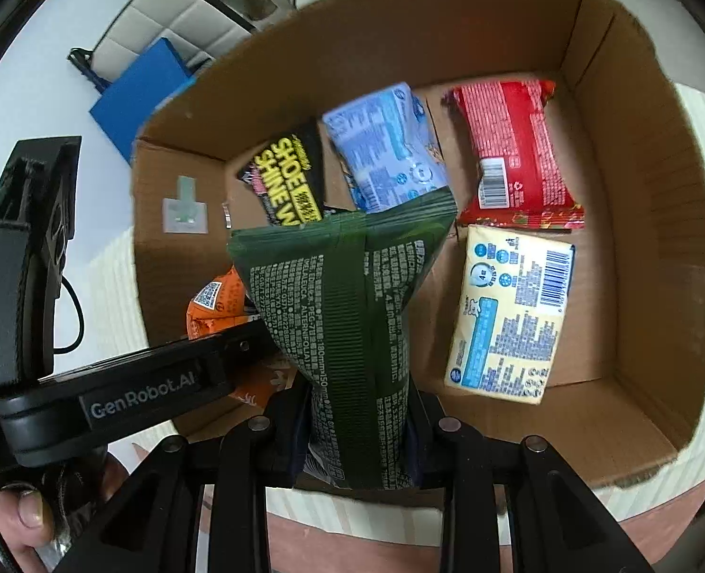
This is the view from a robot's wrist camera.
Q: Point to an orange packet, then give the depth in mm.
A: column 218, row 304, 127 millimeters
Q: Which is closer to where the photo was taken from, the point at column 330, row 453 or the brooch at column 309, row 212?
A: no brooch in this image
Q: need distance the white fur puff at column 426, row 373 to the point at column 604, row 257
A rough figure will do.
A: can't see any white fur puff
